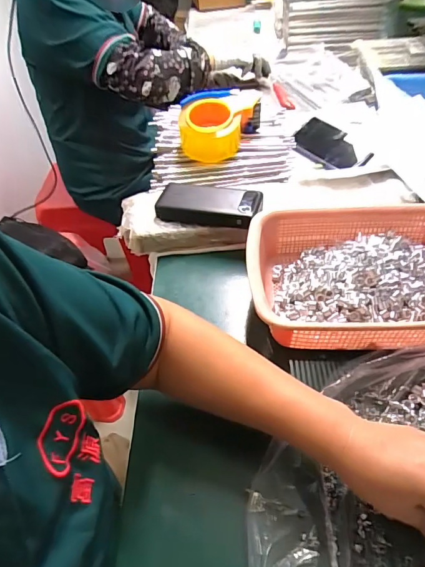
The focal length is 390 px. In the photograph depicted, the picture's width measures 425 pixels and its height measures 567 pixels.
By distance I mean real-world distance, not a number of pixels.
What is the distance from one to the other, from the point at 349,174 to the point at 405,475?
505 mm

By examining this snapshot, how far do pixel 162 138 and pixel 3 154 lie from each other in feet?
1.896

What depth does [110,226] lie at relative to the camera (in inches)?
47.04

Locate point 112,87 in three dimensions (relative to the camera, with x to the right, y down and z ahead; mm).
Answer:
(-205, -394, 894)

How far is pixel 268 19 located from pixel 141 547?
145.3cm

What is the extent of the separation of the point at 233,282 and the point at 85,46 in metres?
0.621

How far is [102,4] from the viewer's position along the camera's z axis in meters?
0.907

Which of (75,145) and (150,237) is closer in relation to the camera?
(150,237)

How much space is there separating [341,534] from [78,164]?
0.982m

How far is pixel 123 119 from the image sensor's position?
40.92 inches

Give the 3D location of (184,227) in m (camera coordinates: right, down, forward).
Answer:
(-0.040, -0.075, 0.602)

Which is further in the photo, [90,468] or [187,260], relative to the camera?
[187,260]

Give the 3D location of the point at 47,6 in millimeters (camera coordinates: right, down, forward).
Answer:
(-307, -507, 836)

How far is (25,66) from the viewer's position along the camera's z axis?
95.1 centimetres

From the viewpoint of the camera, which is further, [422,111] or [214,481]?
[422,111]

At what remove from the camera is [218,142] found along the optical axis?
680mm

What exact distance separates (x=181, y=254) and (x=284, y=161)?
0.250 meters

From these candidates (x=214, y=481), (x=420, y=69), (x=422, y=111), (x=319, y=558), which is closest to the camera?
(x=319, y=558)

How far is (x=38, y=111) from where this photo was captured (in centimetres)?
101.0

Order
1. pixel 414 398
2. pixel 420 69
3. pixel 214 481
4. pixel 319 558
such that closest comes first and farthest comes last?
pixel 319 558 < pixel 214 481 < pixel 414 398 < pixel 420 69

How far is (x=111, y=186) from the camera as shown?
1.081 m

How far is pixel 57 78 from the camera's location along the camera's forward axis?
918mm

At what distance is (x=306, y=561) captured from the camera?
310 mm
